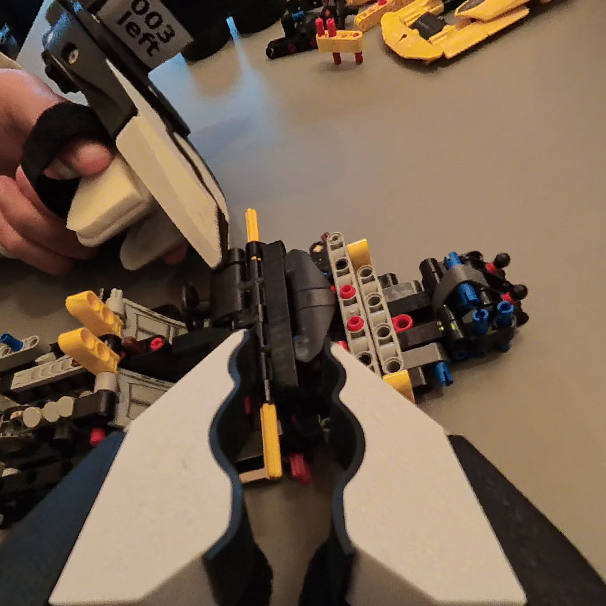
**Give the depth of the grey table at pixel column 566, row 218 relative to the camera. Use millimetres. Leave out the unit.**
195

**How much distance separates the camera from the yellow axle at pixel column 269, row 431? Use millimetres. Leave out the unit.**
134

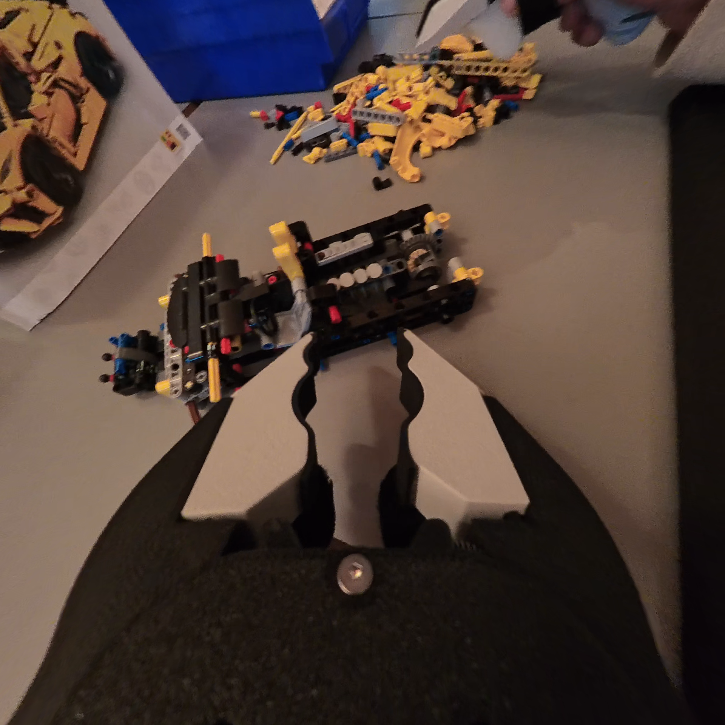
**Give the depth of pixel column 15, row 36 relative to the camera. Use millimetres. Leave out the unit.**
220

**How much distance separates the camera from pixel column 261, row 698? Use millimetres. Leave out the unit.**
38

